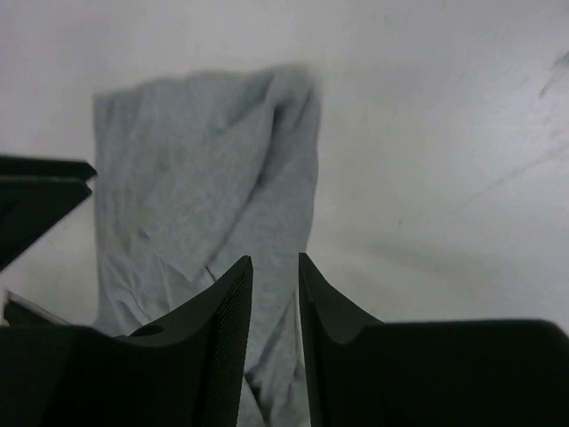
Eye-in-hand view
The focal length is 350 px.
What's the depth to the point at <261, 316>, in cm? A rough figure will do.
Looks like 25 cm.
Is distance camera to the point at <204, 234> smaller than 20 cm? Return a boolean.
false
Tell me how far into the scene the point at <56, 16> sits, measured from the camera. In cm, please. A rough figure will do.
Its depth is about 40 cm.
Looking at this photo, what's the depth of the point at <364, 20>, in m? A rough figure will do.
I'd estimate 0.22 m.
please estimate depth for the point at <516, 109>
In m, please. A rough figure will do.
0.18 m or so.
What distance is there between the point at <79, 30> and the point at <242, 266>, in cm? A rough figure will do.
Around 40 cm, point to point.
